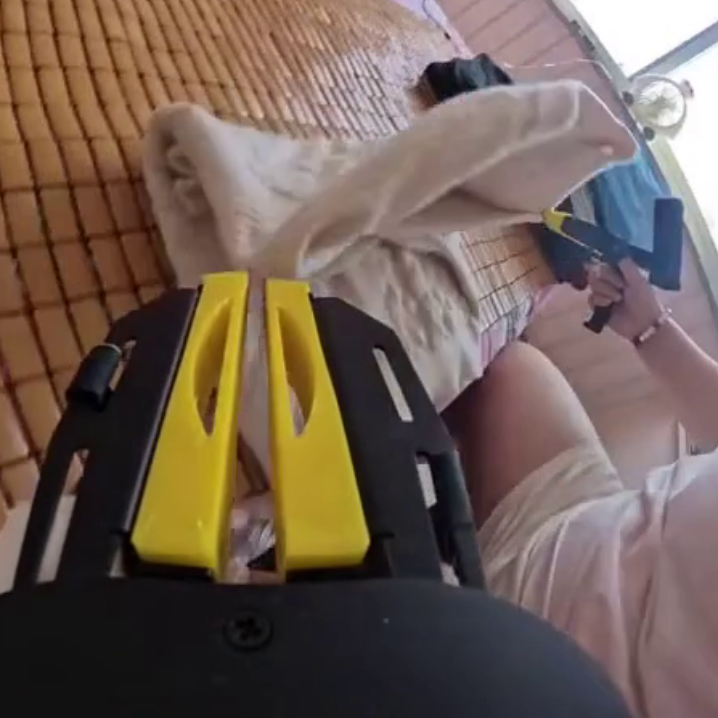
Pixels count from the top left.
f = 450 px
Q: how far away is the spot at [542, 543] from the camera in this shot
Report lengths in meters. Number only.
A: 0.429
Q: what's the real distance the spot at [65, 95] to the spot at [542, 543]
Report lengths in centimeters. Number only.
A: 57.9
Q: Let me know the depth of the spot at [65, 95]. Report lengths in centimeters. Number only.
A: 24.5
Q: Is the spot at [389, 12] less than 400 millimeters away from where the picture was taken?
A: No.
